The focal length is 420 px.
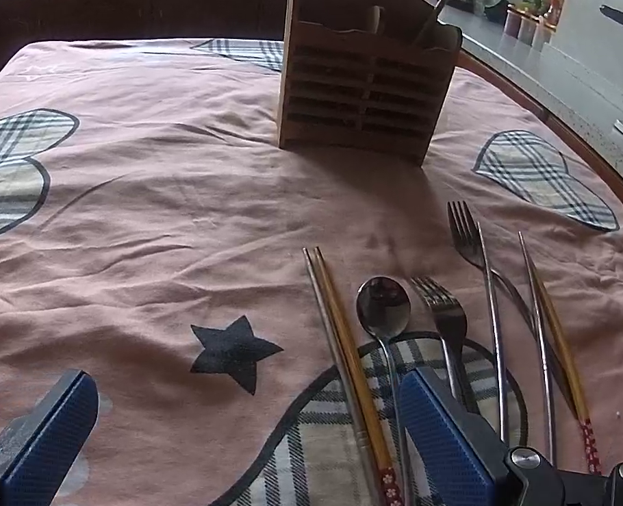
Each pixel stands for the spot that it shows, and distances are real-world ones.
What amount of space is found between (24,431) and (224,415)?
0.118 m

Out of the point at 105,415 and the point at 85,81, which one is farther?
the point at 85,81

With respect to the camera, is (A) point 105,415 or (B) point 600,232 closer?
(A) point 105,415

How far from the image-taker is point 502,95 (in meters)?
0.627

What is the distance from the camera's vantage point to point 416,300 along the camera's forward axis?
0.844 feet

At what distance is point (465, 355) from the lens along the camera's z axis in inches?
9.14

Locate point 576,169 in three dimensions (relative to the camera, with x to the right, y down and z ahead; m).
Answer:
(0.352, -0.107, 0.468)

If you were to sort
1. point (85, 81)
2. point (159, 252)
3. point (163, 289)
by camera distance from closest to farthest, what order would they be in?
point (163, 289) < point (159, 252) < point (85, 81)

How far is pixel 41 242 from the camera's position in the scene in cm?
22.6

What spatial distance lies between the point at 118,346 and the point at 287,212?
153 millimetres

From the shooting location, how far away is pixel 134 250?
0.239m

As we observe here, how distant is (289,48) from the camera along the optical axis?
30.8cm

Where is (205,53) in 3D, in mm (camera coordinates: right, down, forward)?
(-140, -280, 533)

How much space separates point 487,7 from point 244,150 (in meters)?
1.382

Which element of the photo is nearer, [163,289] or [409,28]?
[163,289]

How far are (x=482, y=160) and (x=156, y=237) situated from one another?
35.3 centimetres

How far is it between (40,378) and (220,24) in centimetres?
134.6

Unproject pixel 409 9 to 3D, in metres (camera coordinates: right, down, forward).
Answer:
(0.100, -0.224, 0.342)

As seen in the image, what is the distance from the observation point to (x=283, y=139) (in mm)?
366

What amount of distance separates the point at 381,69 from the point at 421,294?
0.190 metres

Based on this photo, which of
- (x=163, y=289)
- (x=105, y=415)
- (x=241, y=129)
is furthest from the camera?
(x=241, y=129)

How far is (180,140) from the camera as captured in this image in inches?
13.47

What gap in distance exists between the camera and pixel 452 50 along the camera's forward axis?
1.042ft
